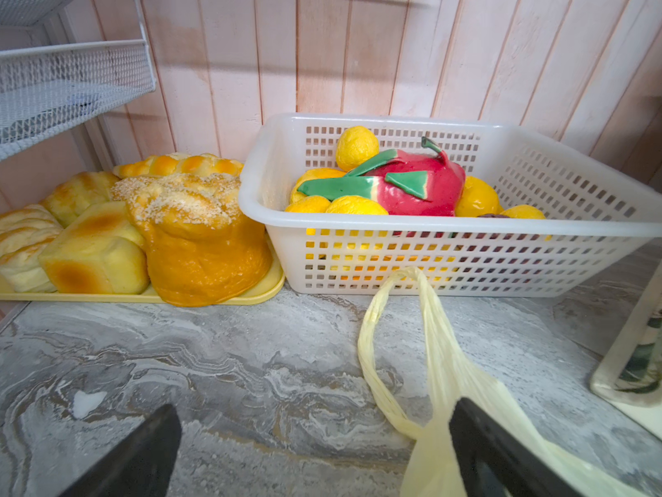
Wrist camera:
- Report the depth value at the spot at (504, 464).
- roughly 6.9 centimetres
- Checking: how far is the spot at (11, 265) from my camera right now?
- roughly 22.2 centimetres
- The spot at (446, 423) and the spot at (585, 299): which of them is farther from the lens?
- the spot at (585, 299)
- Checking: how far is the spot at (234, 355) from my camera right now?
- roughly 21.8 centimetres
- How far does the spot at (423, 134) lie from the point of view of this shot?
- roughly 40.5 centimetres
- Taking depth into account, what's the distance between the spot at (11, 265) and the spot at (234, 355)?
- roughly 20.8 centimetres
- Distance of the spot at (269, 100) from the lens?
- roughly 40.1 centimetres
